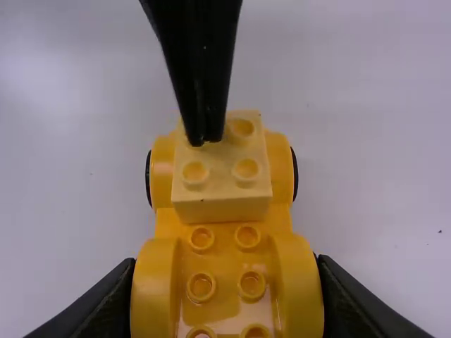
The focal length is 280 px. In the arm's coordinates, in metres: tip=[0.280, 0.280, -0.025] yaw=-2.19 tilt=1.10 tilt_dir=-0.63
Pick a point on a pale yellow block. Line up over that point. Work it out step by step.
Pale yellow block: pixel (223, 158)
Where the gripper would land: (228, 273)
Error right in the picture ≈ -0.003 m
Error up in the picture ≈ 0.028 m
Picture right, in the arm's axes = (cos(yaw), sin(yaw)) = (cos(-2.19), sin(-2.19)) = (-0.580, -0.814)
Picture up, in the arm's axes = (-sin(yaw), cos(yaw)) = (0.814, -0.580)
Move = error right × picture right + error up × picture up = -0.003 × (-0.580, -0.814) + 0.028 × (0.814, -0.580) = (0.025, -0.014) m
Target = tip + move = (0.280, 0.280) + (0.025, -0.014) = (0.305, 0.266) m
Length of the move = √(0.025² + (-0.014)²) = 0.029 m
Already lined up (within 0.02 m)? 0.029 ≥ 0.02, so no
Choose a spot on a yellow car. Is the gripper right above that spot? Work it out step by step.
Yellow car: pixel (225, 223)
Where the gripper would land: (228, 273)
Error right in the picture ≈ -0.001 m
Error up in the picture ≈ 0.014 m
Picture right, in the arm's axes = (cos(yaw), sin(yaw)) = (cos(-2.19), sin(-2.19)) = (-0.580, -0.814)
Picture up, in the arm's axes = (-sin(yaw), cos(yaw)) = (0.814, -0.580)
Move = error right × picture right + error up × picture up = -0.001 × (-0.580, -0.814) + 0.014 × (0.814, -0.580) = (0.012, -0.007) m
Target = tip + move = (0.280, 0.280) + (0.012, -0.007) = (0.292, 0.273) m
Length of the move = √(0.012² + (-0.007)²) = 0.014 m
Lined up (within 0.02 m)? 0.014 < 0.02, so yes
